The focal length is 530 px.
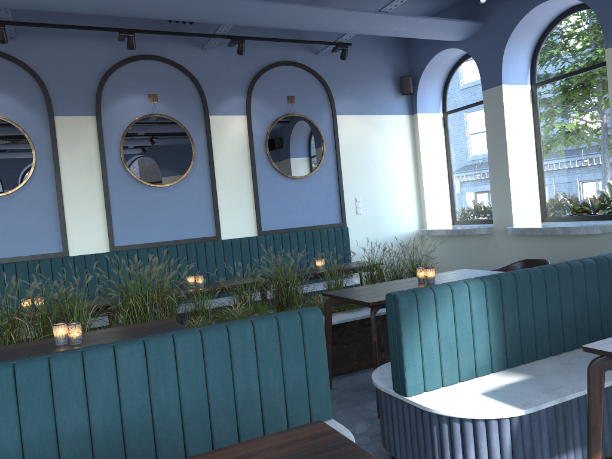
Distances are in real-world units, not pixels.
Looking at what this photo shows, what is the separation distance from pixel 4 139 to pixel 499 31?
5.64m

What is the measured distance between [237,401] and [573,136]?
541 cm

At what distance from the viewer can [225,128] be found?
21.6 feet

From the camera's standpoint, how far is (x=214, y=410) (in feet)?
6.97

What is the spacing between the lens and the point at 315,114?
7.13m

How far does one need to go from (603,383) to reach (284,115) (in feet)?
18.0

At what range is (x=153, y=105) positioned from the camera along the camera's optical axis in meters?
6.18

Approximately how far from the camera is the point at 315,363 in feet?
7.61

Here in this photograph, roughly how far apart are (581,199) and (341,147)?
3.03 m

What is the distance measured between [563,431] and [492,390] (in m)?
0.34

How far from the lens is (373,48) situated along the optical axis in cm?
754

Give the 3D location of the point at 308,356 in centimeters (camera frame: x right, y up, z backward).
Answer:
(1, -55, -231)

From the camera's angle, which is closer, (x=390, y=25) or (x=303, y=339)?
(x=303, y=339)

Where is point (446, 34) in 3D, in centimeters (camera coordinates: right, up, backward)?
(170, 237, -645)

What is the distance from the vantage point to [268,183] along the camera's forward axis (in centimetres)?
682

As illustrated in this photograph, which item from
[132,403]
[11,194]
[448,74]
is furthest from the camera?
[448,74]

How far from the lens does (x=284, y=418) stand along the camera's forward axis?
7.40 feet

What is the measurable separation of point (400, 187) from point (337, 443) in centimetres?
653

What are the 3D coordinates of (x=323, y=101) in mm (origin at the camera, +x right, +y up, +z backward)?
(231, 1736, -7176)

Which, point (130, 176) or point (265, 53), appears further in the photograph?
point (265, 53)

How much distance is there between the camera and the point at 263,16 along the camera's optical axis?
17.5 feet

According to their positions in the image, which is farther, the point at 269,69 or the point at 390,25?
the point at 269,69

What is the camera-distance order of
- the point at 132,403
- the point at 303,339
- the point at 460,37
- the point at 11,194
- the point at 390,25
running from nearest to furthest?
the point at 132,403, the point at 303,339, the point at 11,194, the point at 390,25, the point at 460,37
